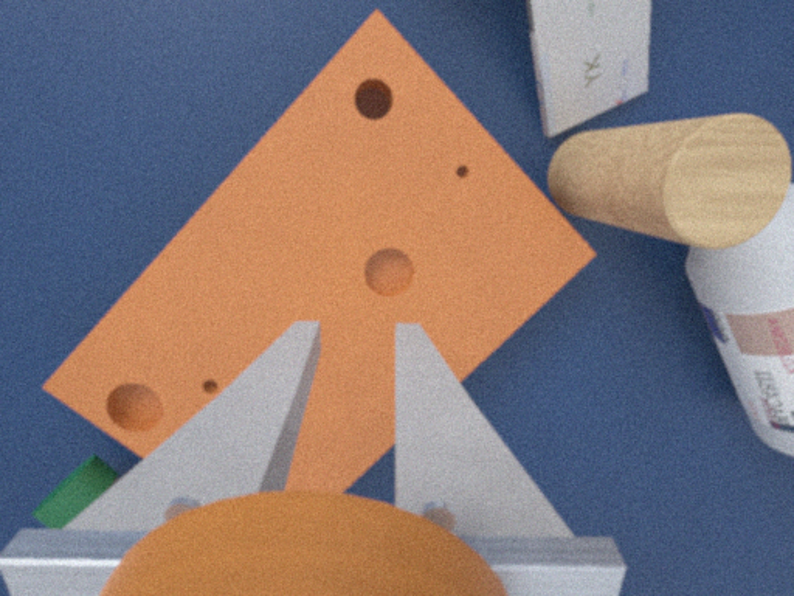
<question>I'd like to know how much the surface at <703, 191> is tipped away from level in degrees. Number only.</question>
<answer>0</answer>
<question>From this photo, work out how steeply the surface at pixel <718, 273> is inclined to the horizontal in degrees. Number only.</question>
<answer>73</answer>
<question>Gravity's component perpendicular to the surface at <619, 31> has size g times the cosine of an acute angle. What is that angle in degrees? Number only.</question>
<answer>29</answer>
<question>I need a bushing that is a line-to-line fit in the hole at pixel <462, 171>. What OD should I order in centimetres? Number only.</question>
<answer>0.5</answer>
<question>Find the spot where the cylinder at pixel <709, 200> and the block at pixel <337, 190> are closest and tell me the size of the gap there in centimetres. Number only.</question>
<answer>0.7</answer>
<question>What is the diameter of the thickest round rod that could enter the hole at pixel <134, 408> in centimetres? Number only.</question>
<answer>2.2</answer>
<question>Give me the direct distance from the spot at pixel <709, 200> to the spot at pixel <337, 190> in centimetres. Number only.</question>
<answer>11.9</answer>
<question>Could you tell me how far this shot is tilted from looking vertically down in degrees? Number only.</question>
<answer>16</answer>
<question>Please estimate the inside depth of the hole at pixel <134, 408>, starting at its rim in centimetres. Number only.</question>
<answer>0.9</answer>
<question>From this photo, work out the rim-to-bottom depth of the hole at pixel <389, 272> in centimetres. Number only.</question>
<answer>0.7</answer>
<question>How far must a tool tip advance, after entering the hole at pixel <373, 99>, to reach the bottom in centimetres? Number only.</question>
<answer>2.4</answer>
